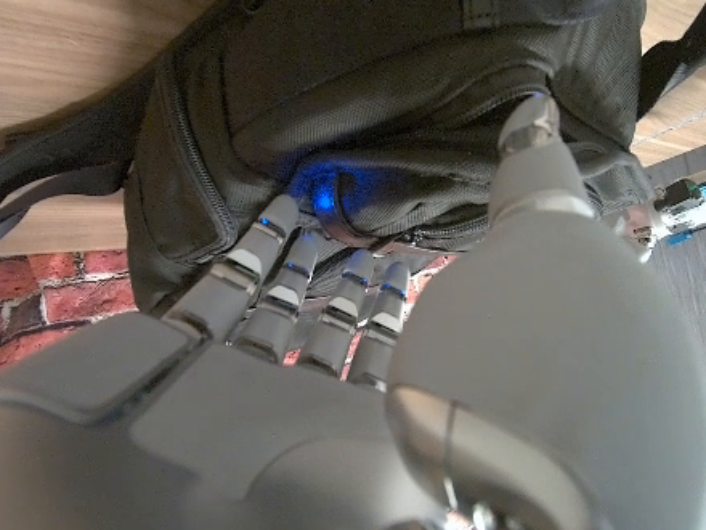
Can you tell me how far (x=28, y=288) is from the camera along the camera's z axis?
1.920 feet

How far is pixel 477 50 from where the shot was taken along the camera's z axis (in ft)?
0.433

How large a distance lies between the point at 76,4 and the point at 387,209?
0.206 m

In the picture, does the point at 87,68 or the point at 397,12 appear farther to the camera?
the point at 87,68

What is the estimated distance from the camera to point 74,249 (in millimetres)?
590

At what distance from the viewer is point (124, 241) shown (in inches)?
23.35

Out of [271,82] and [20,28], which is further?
[20,28]

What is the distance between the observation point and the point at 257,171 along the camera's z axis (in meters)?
0.191

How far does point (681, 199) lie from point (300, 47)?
19.40 inches

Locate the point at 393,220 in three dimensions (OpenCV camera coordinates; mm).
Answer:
(20, -19, 170)

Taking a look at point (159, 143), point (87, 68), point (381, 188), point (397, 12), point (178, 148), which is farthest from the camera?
point (87, 68)

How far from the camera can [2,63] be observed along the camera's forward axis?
234mm

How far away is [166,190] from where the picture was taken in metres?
0.228

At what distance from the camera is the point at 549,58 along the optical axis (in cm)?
13.5

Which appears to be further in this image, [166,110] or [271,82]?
[166,110]

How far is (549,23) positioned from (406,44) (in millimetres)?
53

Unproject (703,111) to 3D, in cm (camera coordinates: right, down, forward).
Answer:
(53.1, -21.4, 54.0)

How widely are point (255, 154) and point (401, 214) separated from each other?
77 mm

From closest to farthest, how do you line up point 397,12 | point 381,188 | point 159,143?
point 397,12, point 381,188, point 159,143

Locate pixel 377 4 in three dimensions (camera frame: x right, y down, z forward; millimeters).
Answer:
(10, -92, 140)

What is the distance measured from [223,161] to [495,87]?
0.133 m

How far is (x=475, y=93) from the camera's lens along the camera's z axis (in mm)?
135

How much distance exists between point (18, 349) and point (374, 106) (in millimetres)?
658
